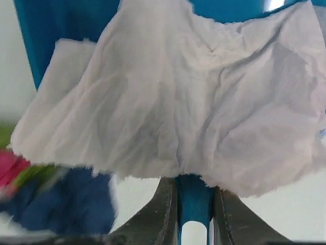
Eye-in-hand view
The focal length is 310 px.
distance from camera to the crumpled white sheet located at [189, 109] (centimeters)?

10.5 centimeters

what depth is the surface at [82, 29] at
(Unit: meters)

0.123 meters

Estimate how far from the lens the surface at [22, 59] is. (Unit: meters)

0.434 meters

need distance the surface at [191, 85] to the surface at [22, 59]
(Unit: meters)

0.385 meters

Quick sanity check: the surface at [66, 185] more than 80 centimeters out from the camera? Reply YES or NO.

NO

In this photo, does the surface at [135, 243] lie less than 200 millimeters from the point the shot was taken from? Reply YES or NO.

YES

